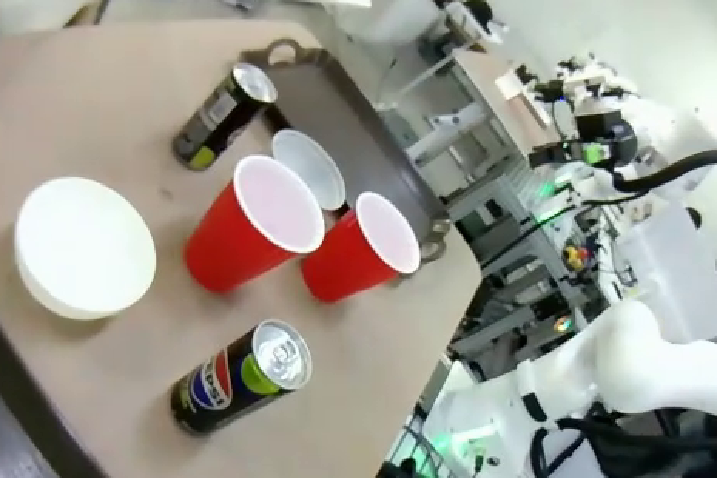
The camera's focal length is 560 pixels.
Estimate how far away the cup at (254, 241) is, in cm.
50.8
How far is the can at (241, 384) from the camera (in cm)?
38.4
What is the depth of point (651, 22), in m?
3.825
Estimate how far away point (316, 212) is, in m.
0.494
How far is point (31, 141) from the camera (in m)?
0.406
